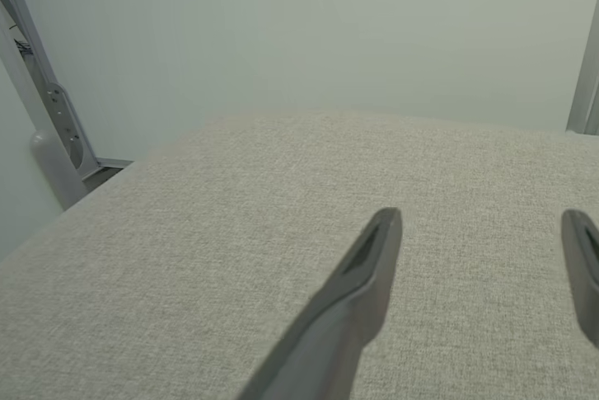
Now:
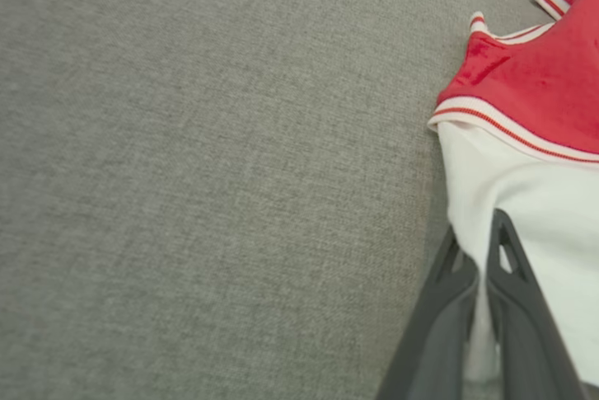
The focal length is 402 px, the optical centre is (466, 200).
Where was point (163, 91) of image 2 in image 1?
[375, 362]
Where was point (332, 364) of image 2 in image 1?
out of view
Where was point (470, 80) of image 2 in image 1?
hidden
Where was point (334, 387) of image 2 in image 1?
out of view
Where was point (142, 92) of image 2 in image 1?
[362, 367]
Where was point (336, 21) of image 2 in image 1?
[468, 256]
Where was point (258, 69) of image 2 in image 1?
[429, 322]
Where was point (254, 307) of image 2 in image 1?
out of view
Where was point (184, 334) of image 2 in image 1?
out of view
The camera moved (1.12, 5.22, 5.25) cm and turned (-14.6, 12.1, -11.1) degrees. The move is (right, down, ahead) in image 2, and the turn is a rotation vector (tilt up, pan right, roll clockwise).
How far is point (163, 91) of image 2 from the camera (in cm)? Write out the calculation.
Same point in image 1: (375, 362)
Lens distortion: too large to triangulate
Depth ≈ 13.5 cm
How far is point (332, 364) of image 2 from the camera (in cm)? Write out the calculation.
Same point in image 1: out of view, so can't triangulate
Depth ≈ 11.0 cm
